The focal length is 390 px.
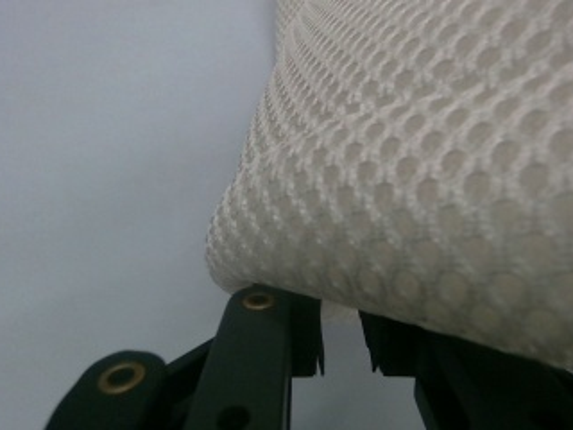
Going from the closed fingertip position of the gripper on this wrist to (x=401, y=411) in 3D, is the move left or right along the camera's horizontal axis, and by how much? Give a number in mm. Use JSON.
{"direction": "right", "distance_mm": 29}

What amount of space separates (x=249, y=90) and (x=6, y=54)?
12.0 centimetres

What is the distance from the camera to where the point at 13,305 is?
0.13 metres

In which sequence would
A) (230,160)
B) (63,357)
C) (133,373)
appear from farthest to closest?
1. (230,160)
2. (63,357)
3. (133,373)

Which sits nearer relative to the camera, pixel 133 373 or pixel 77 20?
pixel 133 373

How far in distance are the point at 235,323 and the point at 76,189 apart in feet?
0.41

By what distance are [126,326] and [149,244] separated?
0.03m

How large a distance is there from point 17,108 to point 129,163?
0.06m

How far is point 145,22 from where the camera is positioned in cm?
23.1

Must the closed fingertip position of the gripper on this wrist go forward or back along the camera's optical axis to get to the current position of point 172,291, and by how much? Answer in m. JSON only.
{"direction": "forward", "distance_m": 0.034}

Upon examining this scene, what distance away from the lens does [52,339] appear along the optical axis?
0.430 ft

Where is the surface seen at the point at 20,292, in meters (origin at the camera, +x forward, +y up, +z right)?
(0.137, -0.027, -0.092)

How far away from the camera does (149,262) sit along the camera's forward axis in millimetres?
151

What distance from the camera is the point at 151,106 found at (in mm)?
195

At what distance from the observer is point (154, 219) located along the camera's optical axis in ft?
0.53

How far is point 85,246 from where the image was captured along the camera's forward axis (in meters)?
0.15

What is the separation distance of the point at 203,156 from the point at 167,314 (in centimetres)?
7.7

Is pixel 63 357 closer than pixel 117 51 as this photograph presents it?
Yes

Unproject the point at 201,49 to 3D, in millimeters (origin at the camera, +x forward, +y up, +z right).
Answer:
(227, 96, -49)

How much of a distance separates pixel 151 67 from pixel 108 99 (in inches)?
1.29

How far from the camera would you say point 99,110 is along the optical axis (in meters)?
0.19

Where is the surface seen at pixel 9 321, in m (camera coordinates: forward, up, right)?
(0.131, -0.035, -0.092)

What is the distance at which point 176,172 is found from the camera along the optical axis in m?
0.18

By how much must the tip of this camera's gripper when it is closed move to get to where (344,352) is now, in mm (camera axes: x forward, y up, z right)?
(31, -44, 8)

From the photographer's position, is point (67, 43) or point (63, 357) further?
point (67, 43)

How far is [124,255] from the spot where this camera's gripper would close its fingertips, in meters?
0.09

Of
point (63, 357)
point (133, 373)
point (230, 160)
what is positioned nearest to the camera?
point (133, 373)
